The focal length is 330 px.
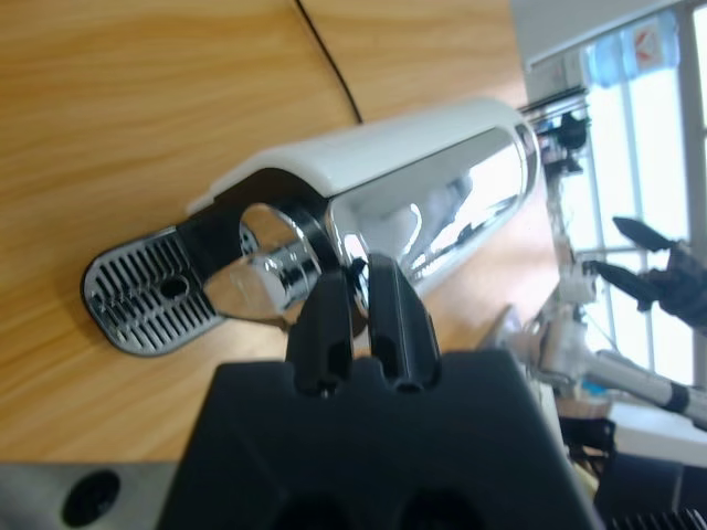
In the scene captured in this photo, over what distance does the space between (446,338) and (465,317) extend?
2.67 inches

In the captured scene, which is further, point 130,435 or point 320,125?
point 320,125

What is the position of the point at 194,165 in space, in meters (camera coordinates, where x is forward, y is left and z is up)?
(0.279, 0.141, 0.104)

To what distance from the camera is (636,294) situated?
0.47 m

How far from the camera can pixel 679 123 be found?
1.90 metres

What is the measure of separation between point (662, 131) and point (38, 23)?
2844mm

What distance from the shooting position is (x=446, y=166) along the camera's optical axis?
0.17 meters

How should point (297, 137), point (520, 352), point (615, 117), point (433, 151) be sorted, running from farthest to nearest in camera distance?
point (615, 117), point (520, 352), point (297, 137), point (433, 151)

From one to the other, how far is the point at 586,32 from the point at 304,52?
2.31 meters

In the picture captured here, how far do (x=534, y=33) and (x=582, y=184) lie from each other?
104.6cm

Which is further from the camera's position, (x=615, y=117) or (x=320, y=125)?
(x=615, y=117)

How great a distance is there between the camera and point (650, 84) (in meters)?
1.88

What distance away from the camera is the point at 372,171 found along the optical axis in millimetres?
143

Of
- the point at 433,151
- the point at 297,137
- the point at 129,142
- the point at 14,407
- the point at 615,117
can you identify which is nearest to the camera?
the point at 433,151

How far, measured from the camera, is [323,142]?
0.464 feet

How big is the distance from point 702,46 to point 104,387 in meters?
2.84

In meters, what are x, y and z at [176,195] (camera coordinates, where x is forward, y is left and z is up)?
(0.269, 0.151, 0.074)

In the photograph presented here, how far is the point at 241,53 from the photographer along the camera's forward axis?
11.98 inches

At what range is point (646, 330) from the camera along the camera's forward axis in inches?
98.09

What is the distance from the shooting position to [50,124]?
21.5 cm

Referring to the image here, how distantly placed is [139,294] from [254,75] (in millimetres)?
230

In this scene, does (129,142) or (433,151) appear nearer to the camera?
(433,151)

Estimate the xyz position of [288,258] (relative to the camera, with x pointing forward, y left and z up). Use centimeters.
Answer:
(13.6, 3.0, 1.1)
